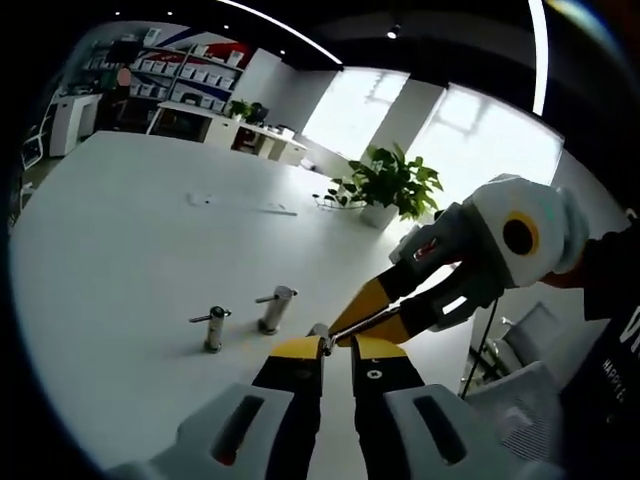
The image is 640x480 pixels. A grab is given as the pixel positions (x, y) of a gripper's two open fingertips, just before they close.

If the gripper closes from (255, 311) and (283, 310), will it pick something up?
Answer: No

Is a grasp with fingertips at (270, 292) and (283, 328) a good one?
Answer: Yes

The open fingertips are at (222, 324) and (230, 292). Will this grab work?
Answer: No

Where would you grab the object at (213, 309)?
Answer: [[184, 340], [237, 320]]

